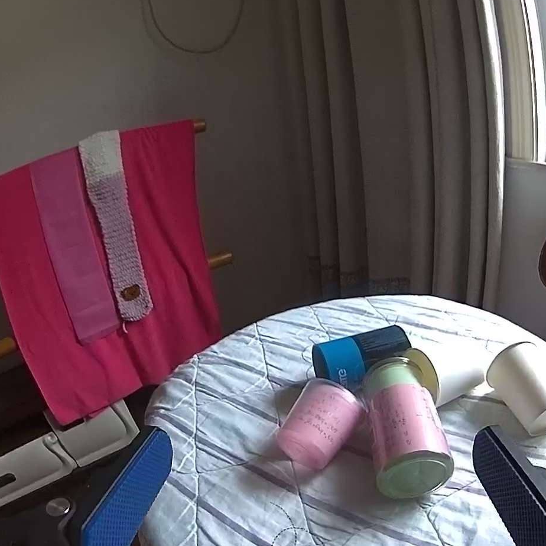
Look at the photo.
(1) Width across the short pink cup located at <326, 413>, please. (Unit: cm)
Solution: 6.0cm.
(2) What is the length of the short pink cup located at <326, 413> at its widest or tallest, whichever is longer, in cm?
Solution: 8.5cm.
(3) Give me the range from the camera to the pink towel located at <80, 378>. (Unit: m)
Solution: 0.947m.
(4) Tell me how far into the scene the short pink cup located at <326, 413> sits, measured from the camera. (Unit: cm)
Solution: 32.7cm.
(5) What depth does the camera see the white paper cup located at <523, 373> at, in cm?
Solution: 33.5cm.
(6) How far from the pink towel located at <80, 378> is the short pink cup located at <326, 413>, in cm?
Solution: 98.0cm.
